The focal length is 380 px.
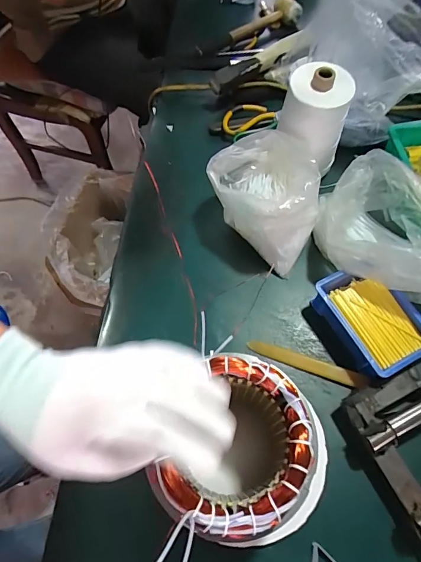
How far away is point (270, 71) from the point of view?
74.9 centimetres

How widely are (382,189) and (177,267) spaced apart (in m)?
0.342

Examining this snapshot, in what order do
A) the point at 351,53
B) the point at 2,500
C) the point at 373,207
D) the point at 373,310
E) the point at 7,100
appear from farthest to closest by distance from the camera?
the point at 7,100 → the point at 2,500 → the point at 351,53 → the point at 373,207 → the point at 373,310

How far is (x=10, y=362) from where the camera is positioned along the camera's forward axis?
281mm

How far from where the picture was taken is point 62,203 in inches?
40.71

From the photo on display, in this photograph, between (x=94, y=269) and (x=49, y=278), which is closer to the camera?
(x=94, y=269)

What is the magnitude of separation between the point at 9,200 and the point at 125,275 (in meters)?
1.321

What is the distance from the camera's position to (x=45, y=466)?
0.855 feet

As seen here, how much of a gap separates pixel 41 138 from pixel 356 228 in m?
1.705

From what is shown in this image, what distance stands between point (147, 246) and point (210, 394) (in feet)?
1.232

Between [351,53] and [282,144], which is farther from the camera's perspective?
[351,53]

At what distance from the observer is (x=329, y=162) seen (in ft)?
2.095

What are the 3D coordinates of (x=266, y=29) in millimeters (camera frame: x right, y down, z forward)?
(125, -561, 846)

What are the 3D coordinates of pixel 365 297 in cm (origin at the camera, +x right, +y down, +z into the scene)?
(21.2, 2.2, 51.8)

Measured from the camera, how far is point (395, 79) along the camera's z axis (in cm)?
58.8

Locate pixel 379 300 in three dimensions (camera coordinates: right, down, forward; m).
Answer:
(0.230, 0.027, 0.515)

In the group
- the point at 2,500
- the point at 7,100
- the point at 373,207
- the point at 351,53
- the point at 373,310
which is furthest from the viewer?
the point at 7,100

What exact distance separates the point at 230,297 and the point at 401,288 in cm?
23.2

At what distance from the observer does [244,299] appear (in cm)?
56.7

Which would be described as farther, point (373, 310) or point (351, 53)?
point (351, 53)

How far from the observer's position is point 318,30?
665 millimetres

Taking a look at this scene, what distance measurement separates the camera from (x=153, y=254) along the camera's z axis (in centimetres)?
60.7

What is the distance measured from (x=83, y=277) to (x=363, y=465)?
0.756m
